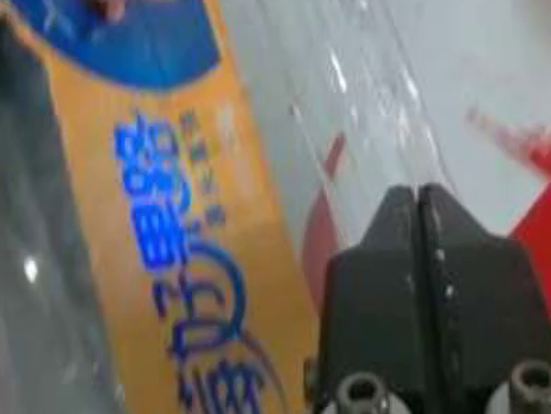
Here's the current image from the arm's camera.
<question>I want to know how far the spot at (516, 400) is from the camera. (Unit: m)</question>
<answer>0.092 meters</answer>
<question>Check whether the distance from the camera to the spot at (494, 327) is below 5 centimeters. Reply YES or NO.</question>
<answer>NO</answer>
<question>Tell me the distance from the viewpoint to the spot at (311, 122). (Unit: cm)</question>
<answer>24.8 centimeters</answer>
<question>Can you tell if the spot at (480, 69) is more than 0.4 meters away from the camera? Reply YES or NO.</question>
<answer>NO</answer>
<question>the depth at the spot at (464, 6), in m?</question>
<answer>0.217 meters</answer>
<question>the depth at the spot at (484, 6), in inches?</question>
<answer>8.4 inches</answer>
